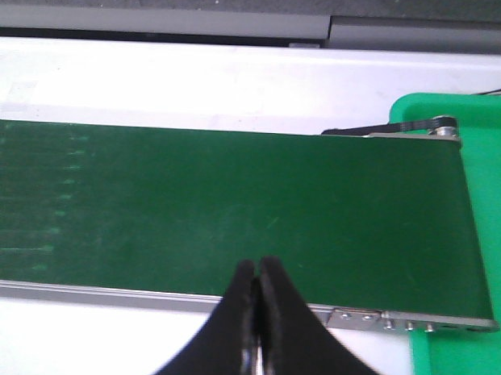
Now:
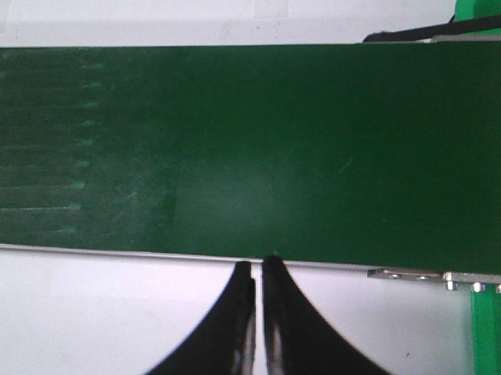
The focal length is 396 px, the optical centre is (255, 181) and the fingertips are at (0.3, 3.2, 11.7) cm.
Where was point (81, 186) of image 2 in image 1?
[56, 232]
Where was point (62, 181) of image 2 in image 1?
[40, 227]
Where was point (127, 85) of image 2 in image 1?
[105, 154]
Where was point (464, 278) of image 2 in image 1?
[397, 316]
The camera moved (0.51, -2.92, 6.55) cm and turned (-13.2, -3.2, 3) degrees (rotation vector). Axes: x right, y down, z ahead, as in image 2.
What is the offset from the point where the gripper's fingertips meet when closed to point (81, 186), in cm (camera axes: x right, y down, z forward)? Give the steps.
Same point in image 1: (56, 232)
Lens distortion: small
With the camera's turn undone = (56, 232) rotated by (13.2, 3.2, -3) degrees = (85, 150)
Disparity in y = 150 - 186 = -36 px
Pixels from centre = 150 - 181 = -31 px
Depth = (focal length * move down - pixels from centre * move ahead) / disparity = (396 * (-2.92) - (-31) * 6.55) / (-36) = (-1156.32 - (-203.05)) / (-36) = -953.27 / (-36) = 26.5 cm
Right of the camera = (x - centre x) * depth / focal length = (81 - 255) * 26.5 / 396 = -11.6 cm
Down from the camera = (y - centre y) * depth / focal length = (186 - 181) * 26.5 / 396 = 0.3 cm
Offset = (right, down, depth) - fingertips = (-11.6, 0.3, 26.5) - (0.3, 3.2, 11.7) = (-11.9, -2.9, 14.8) cm
Between the fingers? no
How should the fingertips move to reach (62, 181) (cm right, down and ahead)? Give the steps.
Same point in image 1: (40, 227)
Lens distortion: small
With the camera's turn undone = (40, 227) rotated by (13.2, 3.2, -3) degrees = (69, 146)
Disparity in y = 146 - 181 = -35 px
Pixels from centre = 146 - 181 = -35 px
Depth = (focal length * move down - pixels from centre * move ahead) / disparity = (396 * (-2.92) - (-35) * 6.55) / (-35) = (-1156.32 - (-229.25)) / (-35) = -927.07 / (-35) = 26.5 cm
Right of the camera: about -12.8 cm
Down from the camera: about 0.0 cm
Offset = (right, down, depth) - fingertips = (-12.8, 0.0, 26.5) - (0.3, 3.2, 11.7) = (-13.1, -3.2, 14.8) cm
Between the fingers? no
